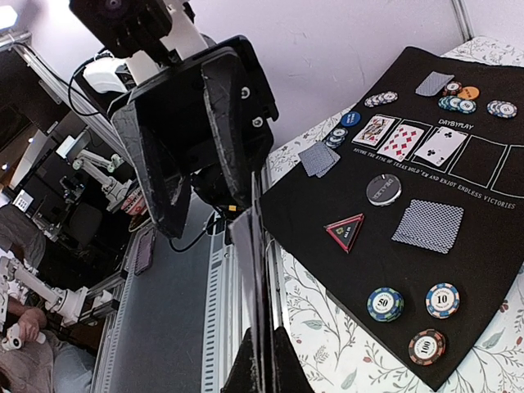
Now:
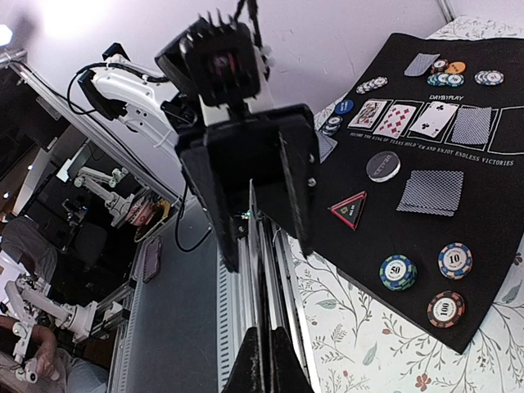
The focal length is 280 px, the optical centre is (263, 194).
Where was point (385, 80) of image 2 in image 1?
[395, 96]
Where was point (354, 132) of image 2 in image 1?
[358, 148]
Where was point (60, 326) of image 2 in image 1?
[50, 309]
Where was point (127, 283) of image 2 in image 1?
[118, 273]
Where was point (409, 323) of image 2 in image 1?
[390, 355]
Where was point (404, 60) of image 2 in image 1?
[416, 77]
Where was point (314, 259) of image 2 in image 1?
[305, 277]
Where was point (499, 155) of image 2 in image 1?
[502, 196]
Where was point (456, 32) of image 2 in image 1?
[473, 53]
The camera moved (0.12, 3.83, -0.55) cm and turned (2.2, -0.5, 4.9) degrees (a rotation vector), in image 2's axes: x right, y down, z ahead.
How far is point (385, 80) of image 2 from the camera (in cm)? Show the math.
In image 1: (395, 96)
Lens distortion: too large to triangulate
Estimated depth ≈ 57.2 cm
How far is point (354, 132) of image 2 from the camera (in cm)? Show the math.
In image 1: (358, 148)
Lens distortion: too large to triangulate
Estimated depth ≈ 54.0 cm
